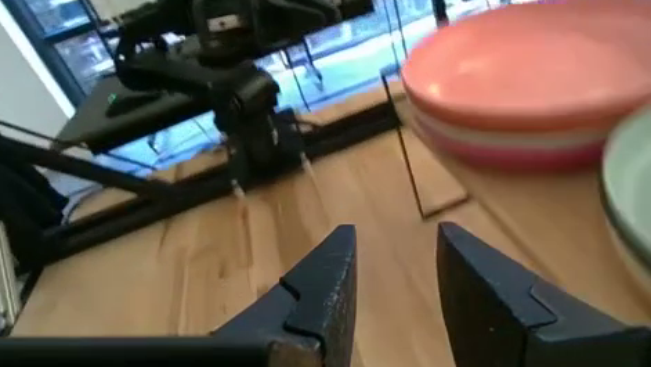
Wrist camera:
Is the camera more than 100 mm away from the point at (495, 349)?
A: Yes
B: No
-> B: No
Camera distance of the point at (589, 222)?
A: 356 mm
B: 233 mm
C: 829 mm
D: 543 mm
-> B: 233 mm
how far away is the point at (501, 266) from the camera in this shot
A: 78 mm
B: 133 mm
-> A: 78 mm
